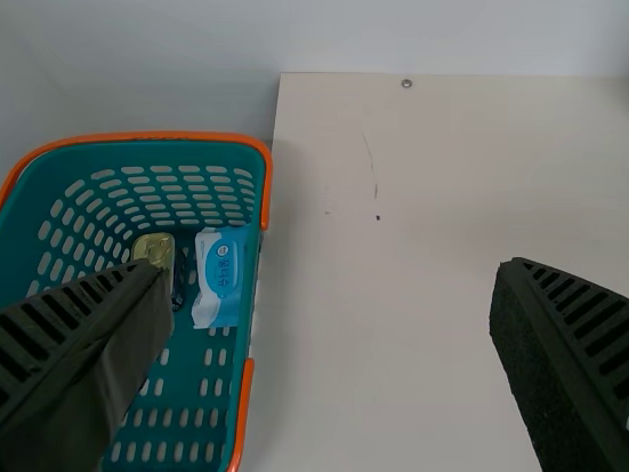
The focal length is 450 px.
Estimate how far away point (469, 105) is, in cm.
57.8
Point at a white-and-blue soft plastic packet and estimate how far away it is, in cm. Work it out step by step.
Pixel: (220, 247)
Edge pixels: (217, 326), (221, 229)
Apparent span = √((221 - 217)² + (326 - 229)²) = 97 px
Real span ≈ 12.8 cm
Distance from the camera = focal length × real span / apparent span = 450 × 12.8 / 97 = 59.4 cm
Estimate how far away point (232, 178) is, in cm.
54.5
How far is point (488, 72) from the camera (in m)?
0.599
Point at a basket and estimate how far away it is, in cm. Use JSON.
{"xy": [77, 204], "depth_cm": 52.5}
